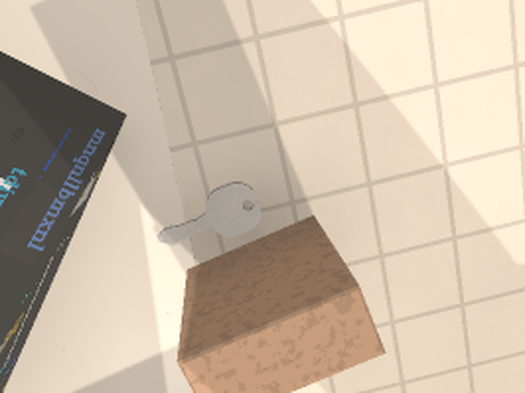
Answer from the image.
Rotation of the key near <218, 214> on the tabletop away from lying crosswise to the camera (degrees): 21
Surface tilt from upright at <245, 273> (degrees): 0
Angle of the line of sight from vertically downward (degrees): 14
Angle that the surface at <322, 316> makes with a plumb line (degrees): 89
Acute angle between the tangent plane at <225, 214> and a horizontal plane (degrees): 0
